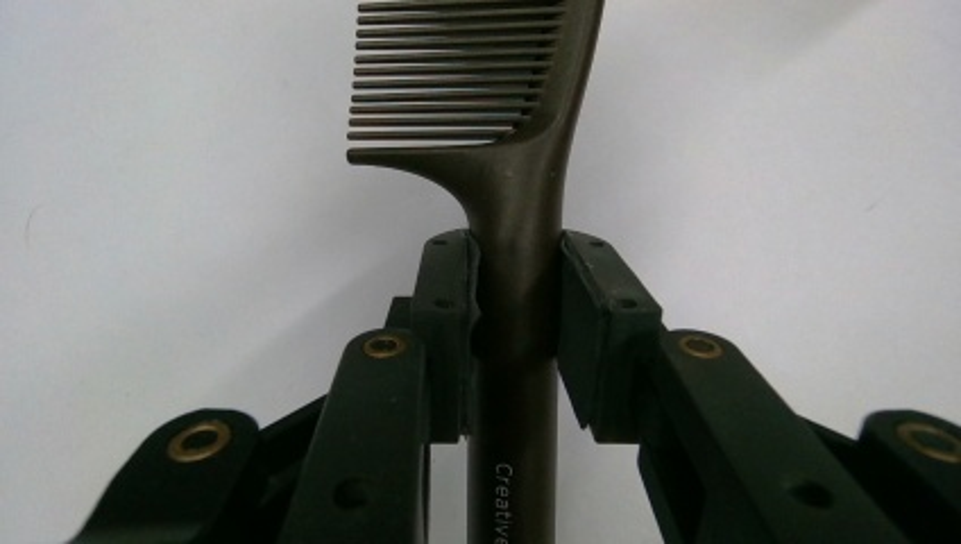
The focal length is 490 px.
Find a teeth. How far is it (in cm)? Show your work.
Position in the image: (449, 85)
Endpoints: (354, 71), (545, 71)
Size in pixels = 545 - 354 = 191 px
True size ≈ 3.8 cm
Depth = focal length · true size / size in pixels = 490 · 3.8 / 191 = 9.7 cm
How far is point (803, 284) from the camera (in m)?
0.158
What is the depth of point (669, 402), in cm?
6.8
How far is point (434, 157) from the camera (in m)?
0.096
